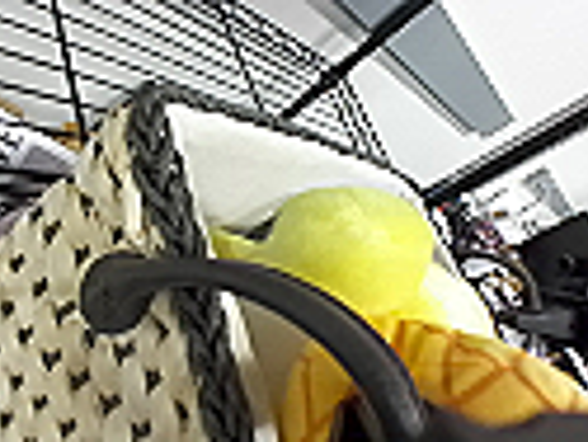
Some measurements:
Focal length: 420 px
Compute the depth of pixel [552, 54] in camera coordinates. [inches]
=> Around 48.1 in.
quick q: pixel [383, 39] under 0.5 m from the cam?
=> nope
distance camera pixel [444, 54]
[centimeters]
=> Close to 97.8 cm.
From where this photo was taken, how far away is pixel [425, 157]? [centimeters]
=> Roughly 166.4 cm.
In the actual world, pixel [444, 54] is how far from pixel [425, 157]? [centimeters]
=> Roughly 72.0 cm in a straight line.
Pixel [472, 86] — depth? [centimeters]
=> Depth: 118.7 cm.
